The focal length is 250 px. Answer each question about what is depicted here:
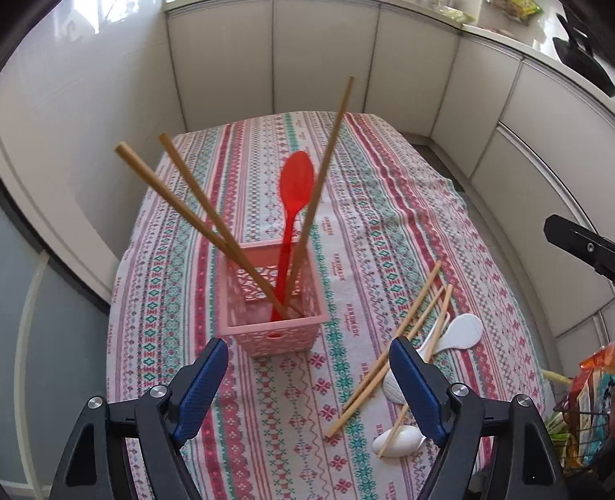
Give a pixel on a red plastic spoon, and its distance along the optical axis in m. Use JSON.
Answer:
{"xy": [294, 185], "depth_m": 0.177}

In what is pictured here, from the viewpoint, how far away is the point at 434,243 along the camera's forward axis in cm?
34.6

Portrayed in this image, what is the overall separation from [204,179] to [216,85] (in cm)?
69.7

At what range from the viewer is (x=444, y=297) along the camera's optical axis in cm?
28.9

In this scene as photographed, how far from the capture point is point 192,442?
0.175 meters

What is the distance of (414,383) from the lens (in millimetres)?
78

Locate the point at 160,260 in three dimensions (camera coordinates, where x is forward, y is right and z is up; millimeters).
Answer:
(303, -205, -11)

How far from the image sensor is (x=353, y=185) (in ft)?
1.373

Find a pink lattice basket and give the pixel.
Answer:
(274, 317)

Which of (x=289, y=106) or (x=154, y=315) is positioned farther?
(x=289, y=106)

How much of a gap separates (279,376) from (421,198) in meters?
0.374

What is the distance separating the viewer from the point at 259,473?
16.3cm

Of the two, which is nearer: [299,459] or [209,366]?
[209,366]

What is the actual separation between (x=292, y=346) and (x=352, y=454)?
0.131m

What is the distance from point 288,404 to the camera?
0.696 feet

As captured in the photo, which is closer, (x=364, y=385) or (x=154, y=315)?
(x=364, y=385)

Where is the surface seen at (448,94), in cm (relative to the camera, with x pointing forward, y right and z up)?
(87.1, 66.3, 76.4)

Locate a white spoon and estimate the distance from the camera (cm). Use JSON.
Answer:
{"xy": [396, 439], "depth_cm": 18.4}

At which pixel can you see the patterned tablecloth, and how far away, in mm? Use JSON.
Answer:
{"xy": [268, 394], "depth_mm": 217}

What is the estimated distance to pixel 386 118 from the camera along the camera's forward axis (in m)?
1.032

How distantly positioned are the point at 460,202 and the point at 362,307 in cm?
31.0
